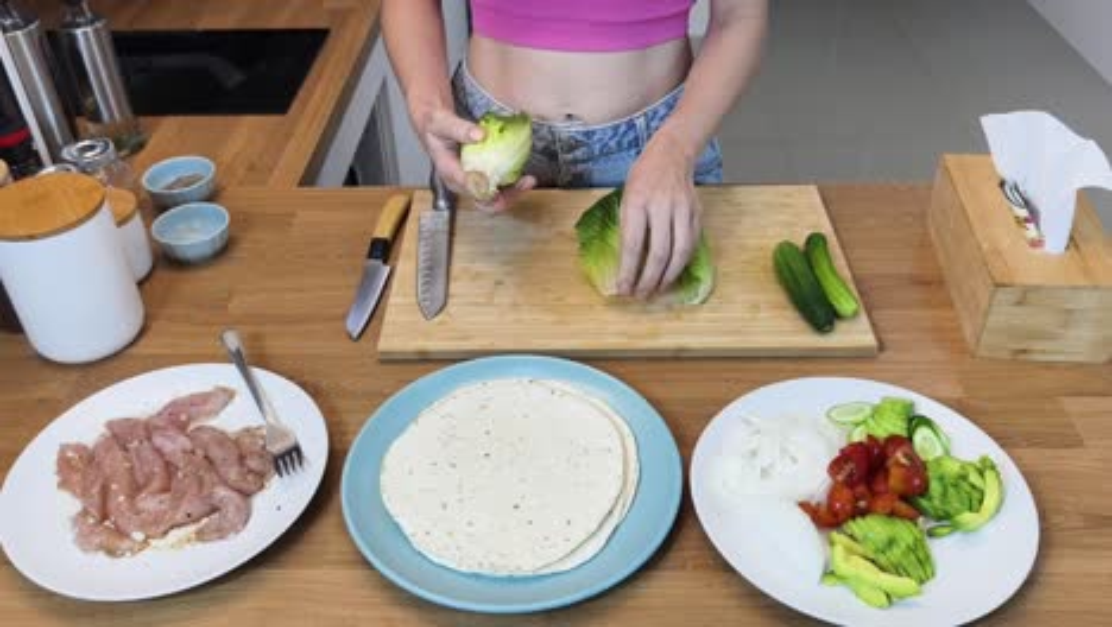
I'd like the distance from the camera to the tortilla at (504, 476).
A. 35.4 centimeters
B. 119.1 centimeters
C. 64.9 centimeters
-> B.
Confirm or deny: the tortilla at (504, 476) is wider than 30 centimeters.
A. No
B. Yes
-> A.
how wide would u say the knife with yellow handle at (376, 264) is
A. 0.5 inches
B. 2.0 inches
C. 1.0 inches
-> C.
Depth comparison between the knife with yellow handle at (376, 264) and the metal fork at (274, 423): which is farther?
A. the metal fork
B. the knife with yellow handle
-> B.
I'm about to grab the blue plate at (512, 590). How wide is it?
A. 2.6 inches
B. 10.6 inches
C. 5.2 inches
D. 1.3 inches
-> B.
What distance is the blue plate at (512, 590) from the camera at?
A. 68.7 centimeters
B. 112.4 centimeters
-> B.
